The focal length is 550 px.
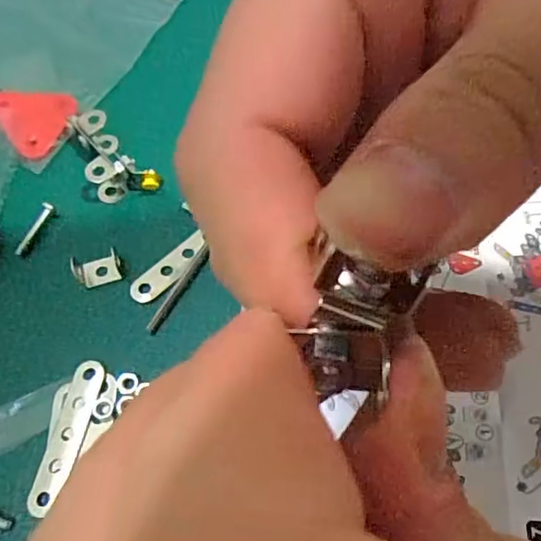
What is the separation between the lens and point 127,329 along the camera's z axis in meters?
0.191

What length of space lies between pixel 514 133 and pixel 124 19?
9.31 inches

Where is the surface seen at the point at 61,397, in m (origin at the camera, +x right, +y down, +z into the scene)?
(-0.069, 0.042, 0.180)

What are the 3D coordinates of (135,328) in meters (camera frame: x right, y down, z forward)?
(-0.047, 0.021, 0.190)

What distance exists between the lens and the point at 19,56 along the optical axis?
0.247 metres

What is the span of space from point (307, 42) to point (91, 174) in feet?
0.471

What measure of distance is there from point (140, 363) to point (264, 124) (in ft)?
0.417

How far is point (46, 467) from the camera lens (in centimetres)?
16.8

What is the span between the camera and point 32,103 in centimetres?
23.2

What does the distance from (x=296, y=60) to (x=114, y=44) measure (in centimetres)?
20.7

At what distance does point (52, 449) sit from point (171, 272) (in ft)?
0.231

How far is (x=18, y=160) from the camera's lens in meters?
0.223

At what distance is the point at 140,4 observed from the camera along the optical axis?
26.3 cm

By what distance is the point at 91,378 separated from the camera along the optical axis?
18.2 cm

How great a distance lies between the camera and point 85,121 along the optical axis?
0.701ft

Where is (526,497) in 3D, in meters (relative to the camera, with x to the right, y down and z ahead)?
(0.076, 0.068, 0.155)

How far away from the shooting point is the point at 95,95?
236 mm
